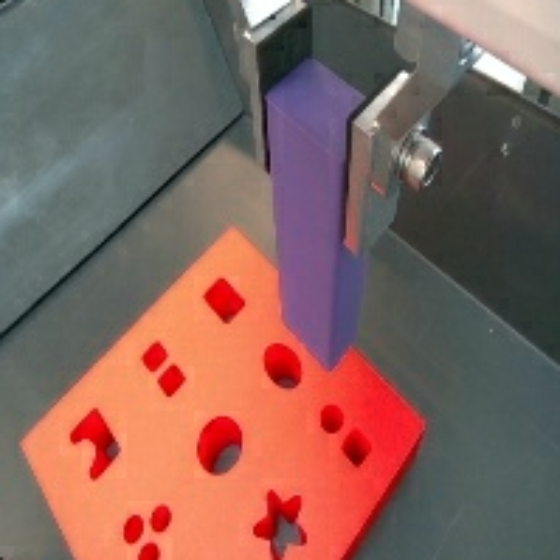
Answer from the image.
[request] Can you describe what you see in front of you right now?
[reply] My metal gripper jaws are holding a long purple block with a squared shape upright. Below it is an orange-red board with holes of various shapes cut into it, including round, square and star-shaped ones. The board rests on a dark grey surface.
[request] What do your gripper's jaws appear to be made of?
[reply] They appear to be made of metal.
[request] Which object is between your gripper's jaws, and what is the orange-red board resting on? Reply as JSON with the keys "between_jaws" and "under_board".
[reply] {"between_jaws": "purple block", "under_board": "dark grey surface"}
[request] For the log: distance between the spot at pixel <513, 215> and the point at pixel <322, 282>?
[reply] 274 mm.
